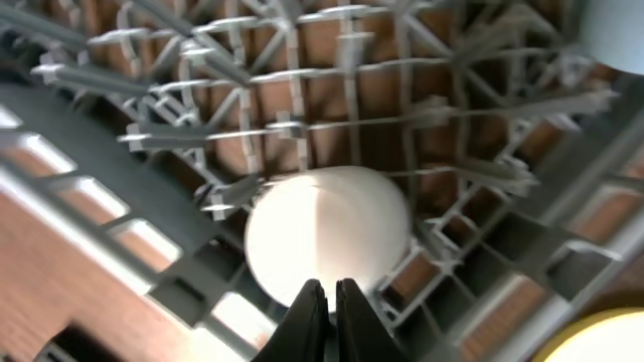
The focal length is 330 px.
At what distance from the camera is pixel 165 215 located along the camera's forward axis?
0.702 ft

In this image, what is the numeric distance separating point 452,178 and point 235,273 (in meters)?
0.17

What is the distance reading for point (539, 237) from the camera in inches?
7.69

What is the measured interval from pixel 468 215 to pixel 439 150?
0.178 feet

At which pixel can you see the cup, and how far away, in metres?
[327, 231], 0.125 metres

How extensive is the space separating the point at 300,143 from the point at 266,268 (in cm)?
12.9

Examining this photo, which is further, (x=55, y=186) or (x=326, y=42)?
(x=326, y=42)

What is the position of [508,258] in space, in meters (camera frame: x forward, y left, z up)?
(0.207, -0.118, -0.049)

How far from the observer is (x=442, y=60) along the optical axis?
0.23 metres

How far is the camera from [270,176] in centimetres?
24.8

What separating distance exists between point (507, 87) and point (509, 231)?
10.1cm

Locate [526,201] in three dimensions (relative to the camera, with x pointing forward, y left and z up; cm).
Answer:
(22.6, -14.1, -1.4)

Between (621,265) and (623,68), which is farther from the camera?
(623,68)

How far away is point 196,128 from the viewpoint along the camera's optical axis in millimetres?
228

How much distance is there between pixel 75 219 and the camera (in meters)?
0.16

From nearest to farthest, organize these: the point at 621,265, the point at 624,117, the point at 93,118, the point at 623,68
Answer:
the point at 621,265
the point at 623,68
the point at 624,117
the point at 93,118

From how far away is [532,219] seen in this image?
0.686 ft

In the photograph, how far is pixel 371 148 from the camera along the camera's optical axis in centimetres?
24.3
